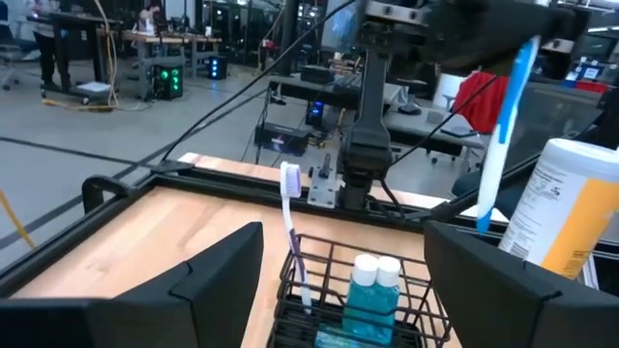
Question: Suppose the picture is rotated 360 degrees. Which side of the gripper would the white cap at (366, 262) then be on, left or right?
Answer: Right

Question: Poking the toothbrush at (288, 169) so it drifts toward the blue bottle at (388, 275): left or right side, as the camera sees it?
Answer: Left

Question: After a horizontal mirror of the image, is the toothbrush at (288, 169) found to the right or left of the blue bottle at (388, 275)?
Answer: Right

Question: If paint floods the photo upward from the bottom, does the blue bottle at (388, 275) stay clear of it longer than the toothbrush at (288, 169)?
Answer: No

Question: Which way, left or right, would I slide the gripper in a photo edit to move it toward the white cap at (366, 262)?
Answer: Right

